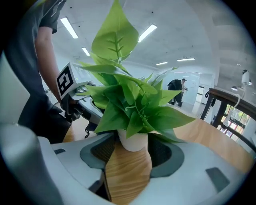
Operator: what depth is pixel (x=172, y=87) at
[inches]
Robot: 56.8 inches
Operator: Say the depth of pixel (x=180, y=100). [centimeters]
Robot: 148.8 centimeters
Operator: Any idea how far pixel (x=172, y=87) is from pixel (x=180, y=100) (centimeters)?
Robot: 51.6 centimeters
